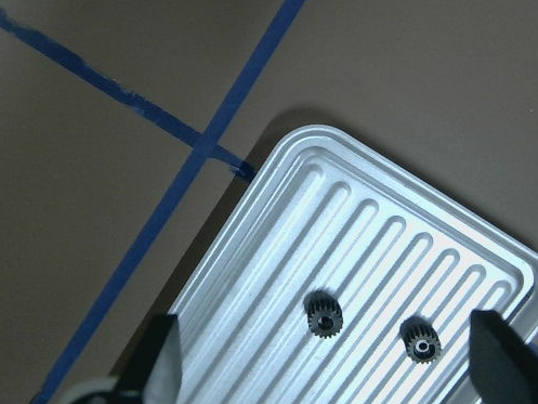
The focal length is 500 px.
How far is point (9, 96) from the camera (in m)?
0.29
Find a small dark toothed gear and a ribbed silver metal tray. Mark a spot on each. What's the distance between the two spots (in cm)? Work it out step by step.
Small dark toothed gear: pixel (324, 313), depth ≈ 30.7 cm
Ribbed silver metal tray: pixel (331, 218), depth ≈ 30.5 cm
Difference across the image ≈ 5.9 cm
Depth difference = 30.7 - 30.5 = 0.2 cm
Distance = sqrt(difference across the image^2 + depth difference^2) = sqrt(5.9^2 + 0.2^2) = 5.9 cm
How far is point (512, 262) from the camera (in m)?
0.31
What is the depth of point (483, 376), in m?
0.14
